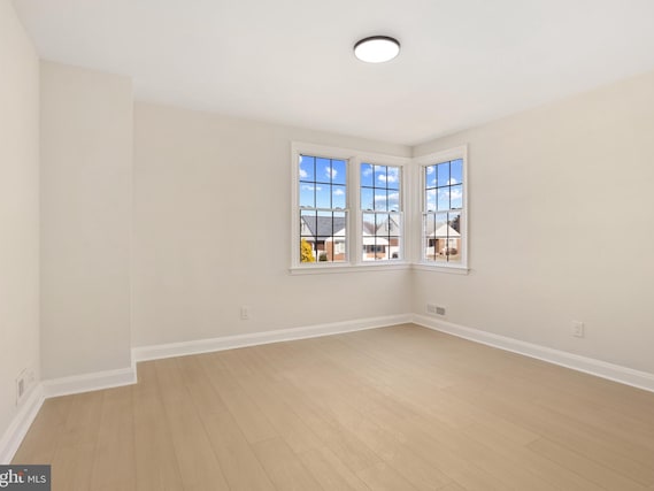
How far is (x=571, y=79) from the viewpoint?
2984 mm

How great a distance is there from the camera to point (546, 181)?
354 cm

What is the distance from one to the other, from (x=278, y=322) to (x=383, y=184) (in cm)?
244

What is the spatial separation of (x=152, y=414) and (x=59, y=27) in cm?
267

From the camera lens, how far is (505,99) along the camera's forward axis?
3.44m

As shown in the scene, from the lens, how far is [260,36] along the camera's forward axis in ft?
8.07

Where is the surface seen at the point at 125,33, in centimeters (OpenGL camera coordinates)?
(-137, 144, -248)

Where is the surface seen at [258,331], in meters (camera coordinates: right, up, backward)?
(-0.80, -1.00, -4.19)

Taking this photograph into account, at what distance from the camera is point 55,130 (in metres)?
2.89

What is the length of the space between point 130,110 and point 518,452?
3783mm

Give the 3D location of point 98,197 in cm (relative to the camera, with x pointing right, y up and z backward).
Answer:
(-188, 40, -302)

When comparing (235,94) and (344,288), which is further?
(344,288)

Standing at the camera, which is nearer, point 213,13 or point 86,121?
point 213,13

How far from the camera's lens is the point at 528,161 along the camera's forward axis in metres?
3.71

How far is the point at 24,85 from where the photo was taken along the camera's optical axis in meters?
2.47

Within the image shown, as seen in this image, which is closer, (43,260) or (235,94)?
(43,260)

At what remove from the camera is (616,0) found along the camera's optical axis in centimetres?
200

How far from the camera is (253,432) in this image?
2252 millimetres

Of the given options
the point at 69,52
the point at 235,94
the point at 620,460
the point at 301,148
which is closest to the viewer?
the point at 620,460

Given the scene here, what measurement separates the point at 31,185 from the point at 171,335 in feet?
6.03

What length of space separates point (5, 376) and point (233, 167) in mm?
2666

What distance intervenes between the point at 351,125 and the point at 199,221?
2106mm

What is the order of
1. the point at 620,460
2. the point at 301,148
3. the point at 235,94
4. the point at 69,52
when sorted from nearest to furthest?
the point at 620,460, the point at 69,52, the point at 235,94, the point at 301,148
